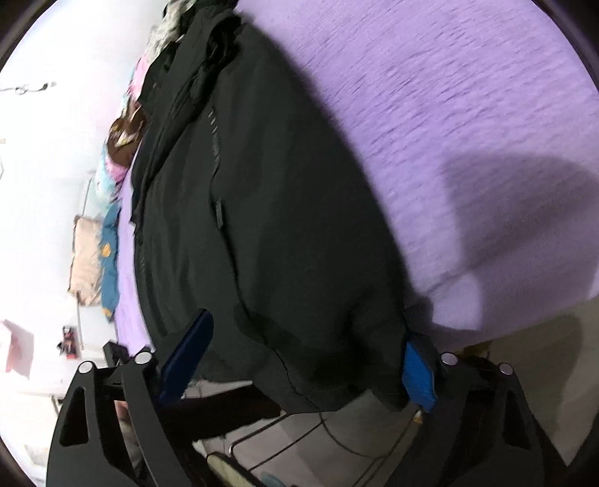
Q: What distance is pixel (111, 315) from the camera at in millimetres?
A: 1099
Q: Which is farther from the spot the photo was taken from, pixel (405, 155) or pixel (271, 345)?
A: pixel (271, 345)
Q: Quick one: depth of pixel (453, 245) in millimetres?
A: 93
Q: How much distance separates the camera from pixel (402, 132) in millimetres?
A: 104
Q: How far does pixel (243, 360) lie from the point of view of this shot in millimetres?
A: 143
